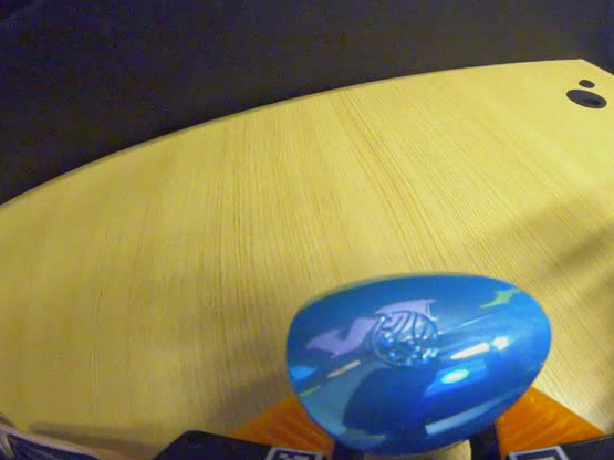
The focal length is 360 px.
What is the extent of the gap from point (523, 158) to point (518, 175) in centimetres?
2.9

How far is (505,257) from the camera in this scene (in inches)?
8.69

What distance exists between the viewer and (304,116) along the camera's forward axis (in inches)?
15.43

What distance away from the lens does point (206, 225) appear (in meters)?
0.31

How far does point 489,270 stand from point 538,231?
59mm

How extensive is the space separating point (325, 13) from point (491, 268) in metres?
0.31

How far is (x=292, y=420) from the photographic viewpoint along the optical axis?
0.10 m

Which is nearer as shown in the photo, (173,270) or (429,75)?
(173,270)

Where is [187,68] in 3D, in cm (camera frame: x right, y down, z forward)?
(-14.2, -18.7, 33.2)

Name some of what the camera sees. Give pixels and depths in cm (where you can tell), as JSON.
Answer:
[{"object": "wooden table", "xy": [285, 177], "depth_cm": 33.0}, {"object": "glossy blue bottle", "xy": [418, 359]}]

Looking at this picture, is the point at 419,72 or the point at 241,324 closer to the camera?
the point at 241,324

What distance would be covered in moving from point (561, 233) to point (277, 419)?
0.804 ft

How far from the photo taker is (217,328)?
24.1cm

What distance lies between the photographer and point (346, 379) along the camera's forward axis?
0.07 m

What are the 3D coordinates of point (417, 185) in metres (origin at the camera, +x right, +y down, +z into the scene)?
(0.093, -0.043, 0.288)

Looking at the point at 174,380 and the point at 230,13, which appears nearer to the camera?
the point at 174,380

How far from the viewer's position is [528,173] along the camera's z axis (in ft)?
0.88

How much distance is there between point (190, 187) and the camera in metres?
0.35
